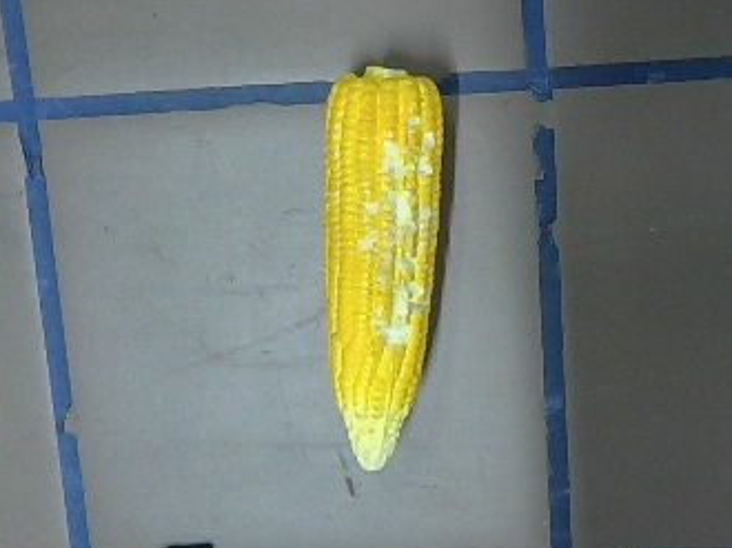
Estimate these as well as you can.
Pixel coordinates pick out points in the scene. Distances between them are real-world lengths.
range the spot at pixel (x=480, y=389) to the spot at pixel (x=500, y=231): 7.8 cm
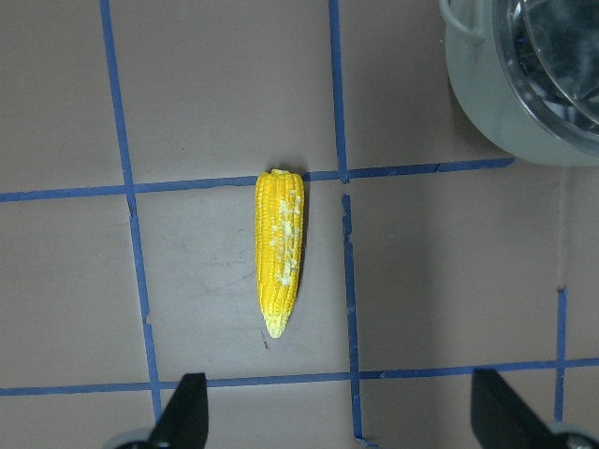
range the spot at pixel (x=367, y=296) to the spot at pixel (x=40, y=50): 43.6 cm
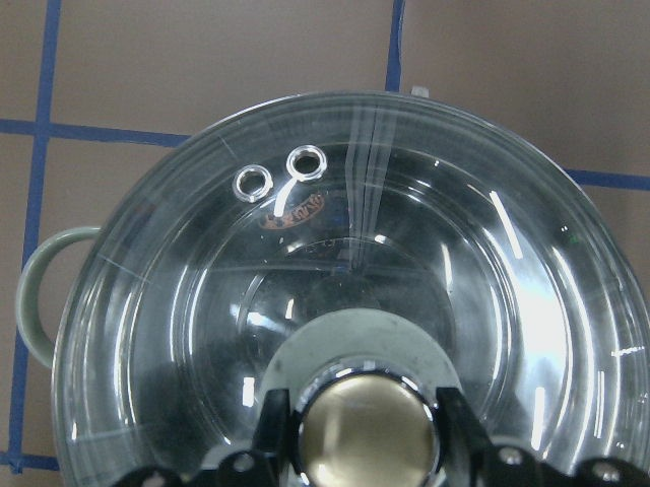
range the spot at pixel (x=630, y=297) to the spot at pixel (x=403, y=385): 11.2 cm
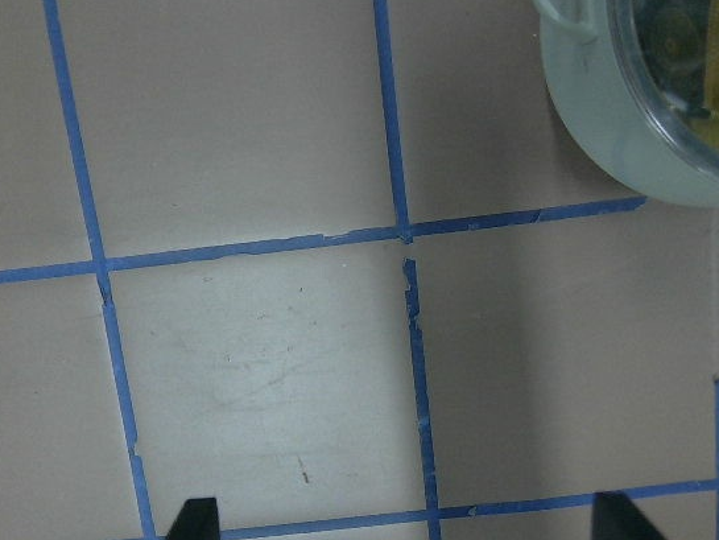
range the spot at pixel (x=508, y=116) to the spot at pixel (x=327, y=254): 17.0 cm
